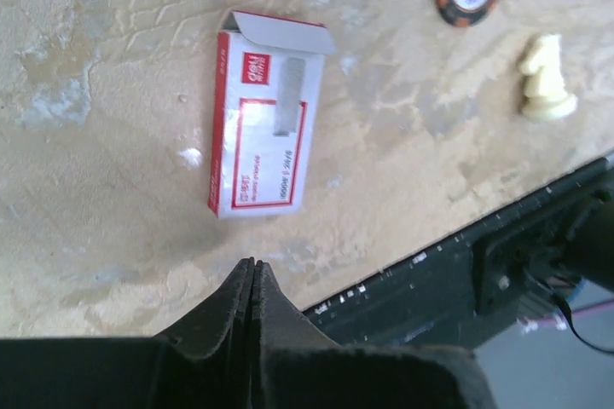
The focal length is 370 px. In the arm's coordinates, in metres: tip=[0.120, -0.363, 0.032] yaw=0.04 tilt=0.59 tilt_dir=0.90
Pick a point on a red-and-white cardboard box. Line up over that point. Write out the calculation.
Red-and-white cardboard box: at (265, 118)
Going straight down, the gripper lands at: (234, 240)
Offset right in the picture: about 0.008 m
Offset up in the picture: about 0.058 m
Picture right, in the arm's axes = (cos(yaw), sin(yaw)) = (cos(0.04), sin(0.04)) = (0.999, 0.040)
Picture up, in the arm's axes = (-sin(yaw), cos(yaw)) = (-0.040, 0.999)
Move = offset right * picture right + offset up * picture up = 0.008 * (0.999, 0.040) + 0.058 * (-0.040, 0.999) = (0.006, 0.058) m
Goal = tip + move = (0.120, -0.363) + (0.006, 0.058) = (0.126, -0.305) m
Length of the move = sqrt(0.006^2 + 0.058^2) = 0.058 m
Lined up before the move (within 0.02 m)? 0.058 >= 0.02, so no
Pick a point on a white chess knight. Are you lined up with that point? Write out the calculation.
White chess knight: at (542, 77)
Going straight down, the gripper lands at: (234, 240)
Offset right in the picture: about 0.169 m
Offset up in the picture: about 0.070 m
Picture right, in the arm's axes = (cos(yaw), sin(yaw)) = (cos(0.04), sin(0.04)) = (0.999, 0.040)
Picture up, in the arm's axes = (-sin(yaw), cos(yaw)) = (-0.040, 0.999)
Move = offset right * picture right + offset up * picture up = 0.169 * (0.999, 0.040) + 0.070 * (-0.040, 0.999) = (0.166, 0.077) m
Goal = tip + move = (0.120, -0.363) + (0.166, 0.077) = (0.286, -0.286) m
Length of the move = sqrt(0.166^2 + 0.077^2) = 0.183 m
Lined up (within 0.02 m)? 0.183 >= 0.02, so no
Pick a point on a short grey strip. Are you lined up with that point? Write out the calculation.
Short grey strip: at (291, 95)
Going straight down, the gripper lands at: (234, 240)
Offset right in the picture: about 0.019 m
Offset up in the picture: about 0.066 m
Picture right, in the arm's axes = (cos(yaw), sin(yaw)) = (cos(0.04), sin(0.04)) = (0.999, 0.040)
Picture up, in the arm's axes = (-sin(yaw), cos(yaw)) = (-0.040, 0.999)
Move = offset right * picture right + offset up * picture up = 0.019 * (0.999, 0.040) + 0.066 * (-0.040, 0.999) = (0.016, 0.067) m
Goal = tip + move = (0.120, -0.363) + (0.016, 0.067) = (0.136, -0.296) m
Length of the move = sqrt(0.016^2 + 0.067^2) = 0.069 m
Lined up (within 0.02 m)? 0.069 >= 0.02, so no
